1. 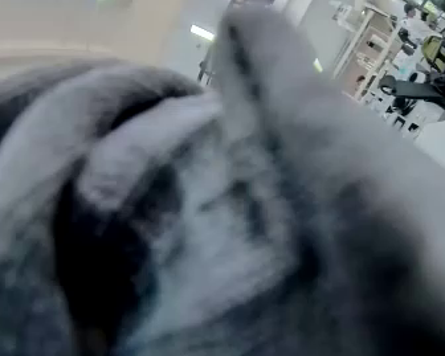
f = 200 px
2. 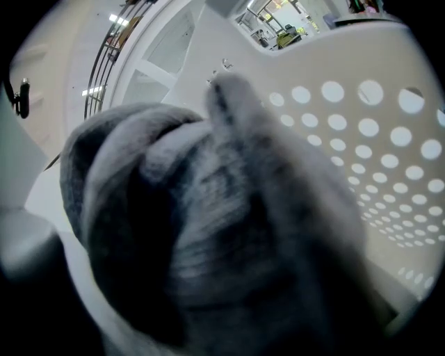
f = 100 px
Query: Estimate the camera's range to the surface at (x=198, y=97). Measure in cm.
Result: 188
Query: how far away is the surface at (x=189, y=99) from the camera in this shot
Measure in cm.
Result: 185
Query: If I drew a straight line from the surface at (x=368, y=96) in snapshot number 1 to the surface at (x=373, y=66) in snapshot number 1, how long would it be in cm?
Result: 44
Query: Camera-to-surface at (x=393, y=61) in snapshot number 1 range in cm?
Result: 221
